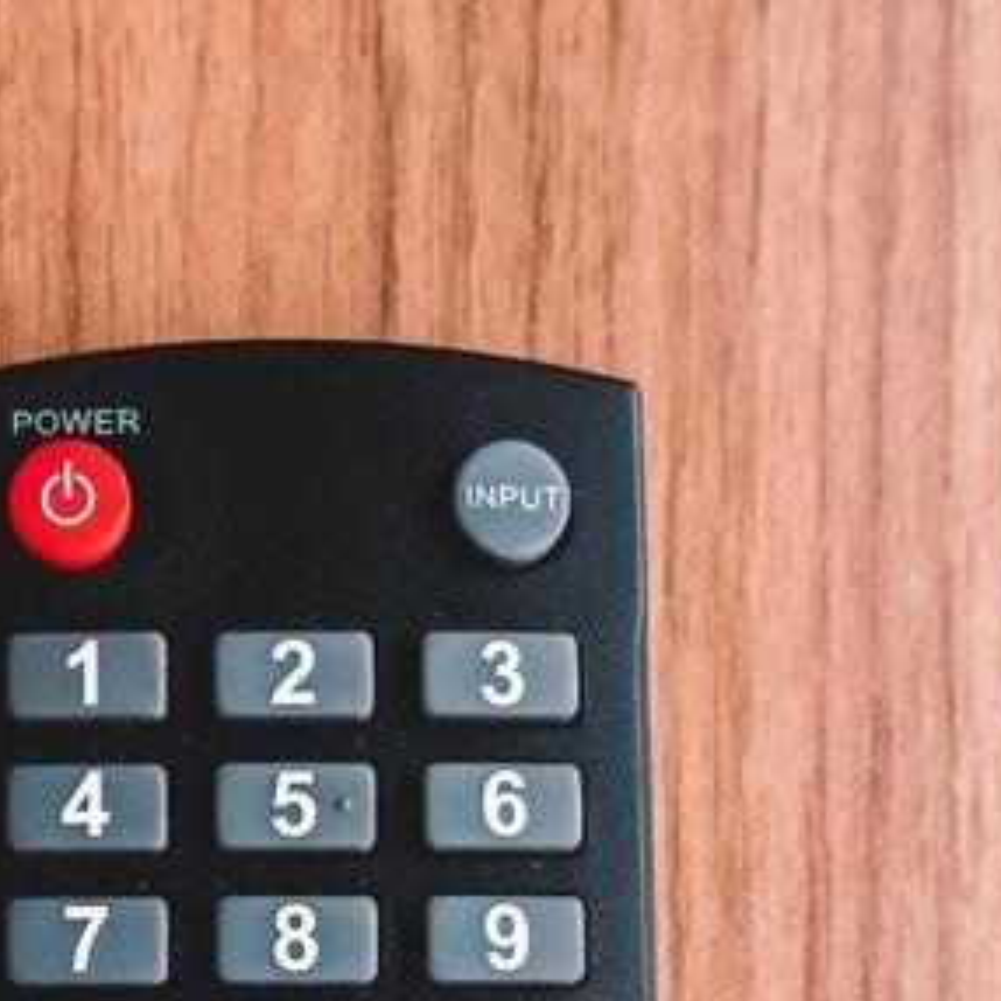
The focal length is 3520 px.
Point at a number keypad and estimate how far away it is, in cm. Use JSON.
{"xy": [320, 834], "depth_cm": 23.1}
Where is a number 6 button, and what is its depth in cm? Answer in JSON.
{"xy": [505, 806], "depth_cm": 23.2}
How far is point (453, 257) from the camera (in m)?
0.248
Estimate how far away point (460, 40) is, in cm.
24.9
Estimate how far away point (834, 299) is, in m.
0.248
